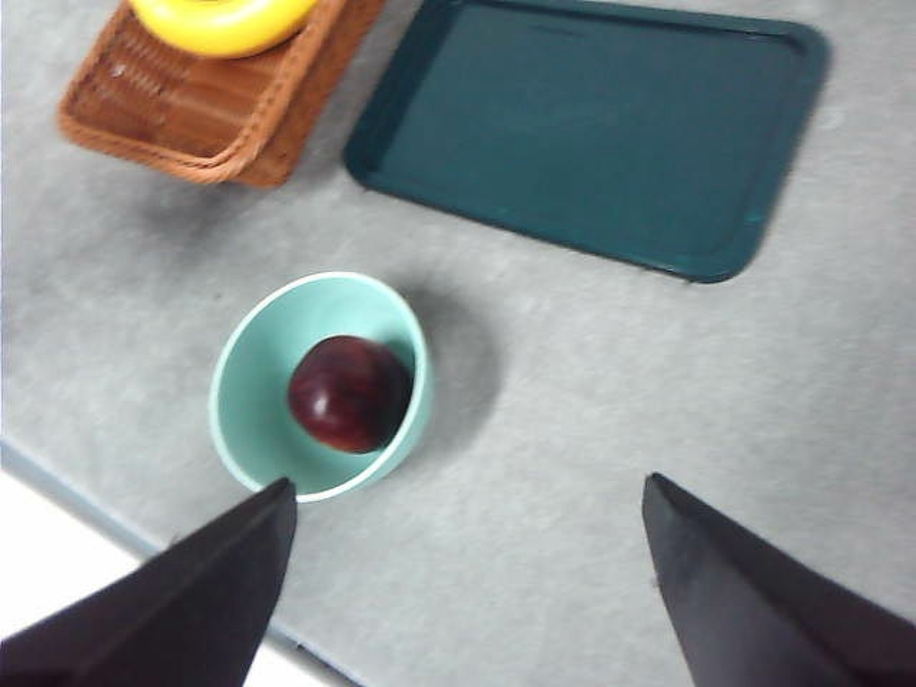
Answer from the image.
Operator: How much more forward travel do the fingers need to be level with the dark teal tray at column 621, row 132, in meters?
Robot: 0.292 m
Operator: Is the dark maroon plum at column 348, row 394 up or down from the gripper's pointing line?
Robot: down
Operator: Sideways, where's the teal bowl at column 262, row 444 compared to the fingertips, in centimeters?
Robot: left by 10.5 cm
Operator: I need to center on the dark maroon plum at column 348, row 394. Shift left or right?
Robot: left
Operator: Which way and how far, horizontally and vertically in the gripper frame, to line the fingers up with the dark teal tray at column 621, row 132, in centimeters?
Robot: right by 8.9 cm, up by 4.9 cm
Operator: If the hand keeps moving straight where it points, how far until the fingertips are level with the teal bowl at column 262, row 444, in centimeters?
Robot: 18.2 cm
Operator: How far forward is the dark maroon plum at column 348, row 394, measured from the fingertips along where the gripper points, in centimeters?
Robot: 17.6 cm
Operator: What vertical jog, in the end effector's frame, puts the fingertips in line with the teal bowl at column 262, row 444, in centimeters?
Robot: down by 9.4 cm
